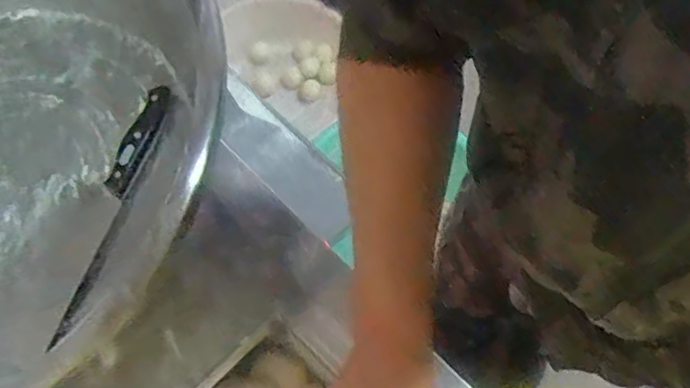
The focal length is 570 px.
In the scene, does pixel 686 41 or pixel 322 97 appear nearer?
pixel 686 41

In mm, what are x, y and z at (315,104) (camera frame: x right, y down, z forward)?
(-79, -252, 1624)

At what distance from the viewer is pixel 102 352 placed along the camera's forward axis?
0.544 m

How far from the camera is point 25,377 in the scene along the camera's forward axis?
537 millimetres

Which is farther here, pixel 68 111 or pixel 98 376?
pixel 68 111

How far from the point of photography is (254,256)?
1.962ft

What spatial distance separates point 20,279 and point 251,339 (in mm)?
241

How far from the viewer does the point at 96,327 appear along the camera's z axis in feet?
1.796

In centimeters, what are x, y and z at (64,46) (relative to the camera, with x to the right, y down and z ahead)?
(-30.2, -16.0, 65.4)

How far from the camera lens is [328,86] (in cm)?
167.0

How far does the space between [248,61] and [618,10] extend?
1.511 m

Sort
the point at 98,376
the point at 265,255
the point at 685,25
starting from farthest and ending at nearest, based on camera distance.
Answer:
the point at 265,255, the point at 98,376, the point at 685,25

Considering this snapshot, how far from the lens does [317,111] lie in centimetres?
157.9

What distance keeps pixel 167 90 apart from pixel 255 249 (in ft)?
0.635

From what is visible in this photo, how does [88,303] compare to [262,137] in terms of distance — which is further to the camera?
[262,137]

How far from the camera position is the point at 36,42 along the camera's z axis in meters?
0.681

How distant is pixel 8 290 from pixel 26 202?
91 millimetres

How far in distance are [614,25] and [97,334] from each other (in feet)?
1.681

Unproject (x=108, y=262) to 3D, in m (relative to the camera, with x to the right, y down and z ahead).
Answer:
(-0.229, 0.067, 0.573)

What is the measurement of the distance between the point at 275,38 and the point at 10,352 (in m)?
1.268

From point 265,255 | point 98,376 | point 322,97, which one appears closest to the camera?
point 98,376

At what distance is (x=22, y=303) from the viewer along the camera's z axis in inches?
22.65

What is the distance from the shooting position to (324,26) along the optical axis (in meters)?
1.756
